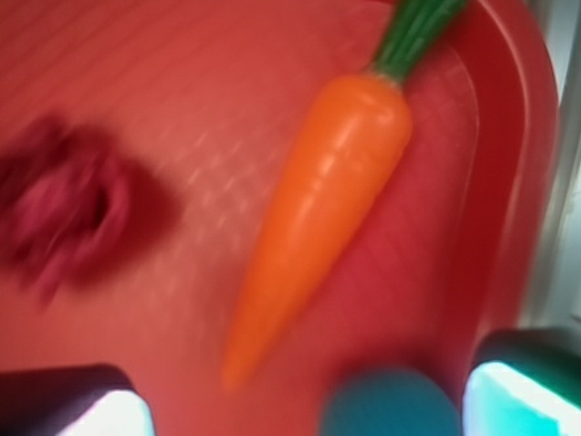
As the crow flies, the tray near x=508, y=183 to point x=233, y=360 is 93 millimetres.
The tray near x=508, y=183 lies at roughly 116 millimetres from the camera.
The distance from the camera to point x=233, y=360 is 125 millimetres.
